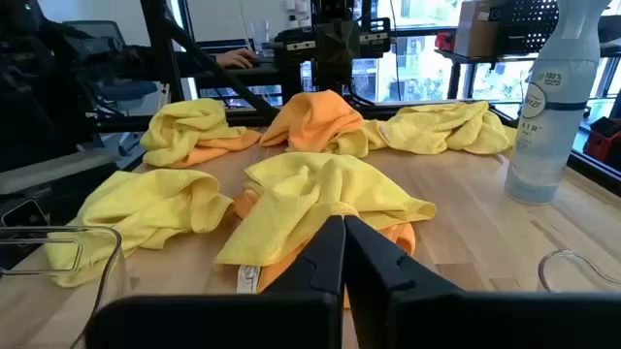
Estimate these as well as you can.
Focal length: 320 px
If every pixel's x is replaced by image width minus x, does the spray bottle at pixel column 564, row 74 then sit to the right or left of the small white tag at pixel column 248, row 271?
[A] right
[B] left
[B] left
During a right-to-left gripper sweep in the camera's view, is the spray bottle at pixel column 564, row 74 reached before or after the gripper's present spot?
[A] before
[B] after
[A] before
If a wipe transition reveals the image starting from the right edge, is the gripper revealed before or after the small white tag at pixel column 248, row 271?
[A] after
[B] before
[B] before
